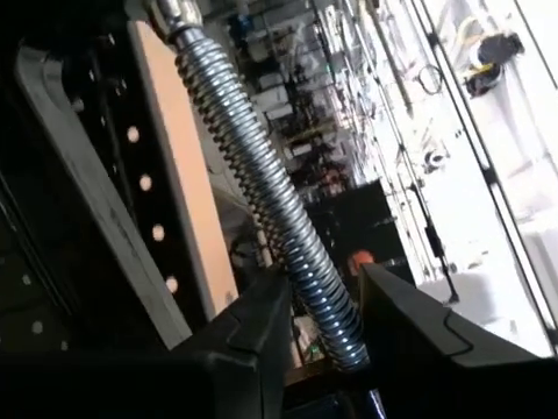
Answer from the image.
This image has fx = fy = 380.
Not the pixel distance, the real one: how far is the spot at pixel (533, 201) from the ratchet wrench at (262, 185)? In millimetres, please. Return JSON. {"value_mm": 3225}
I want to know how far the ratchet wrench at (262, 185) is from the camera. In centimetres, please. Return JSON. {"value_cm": 9.4}
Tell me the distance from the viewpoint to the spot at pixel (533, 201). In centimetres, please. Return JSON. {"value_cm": 271.8}
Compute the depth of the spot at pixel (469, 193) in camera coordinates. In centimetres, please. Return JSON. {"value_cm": 290.6}
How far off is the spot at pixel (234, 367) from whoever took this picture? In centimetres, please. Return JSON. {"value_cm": 4.5}
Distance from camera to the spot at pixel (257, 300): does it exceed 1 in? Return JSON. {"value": true}
